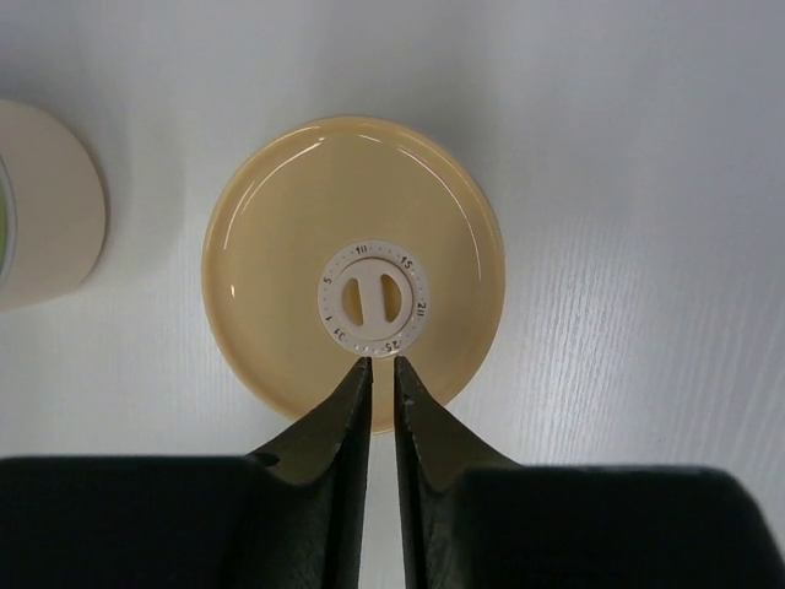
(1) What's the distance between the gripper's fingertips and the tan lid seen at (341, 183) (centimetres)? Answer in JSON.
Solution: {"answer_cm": 6.6}
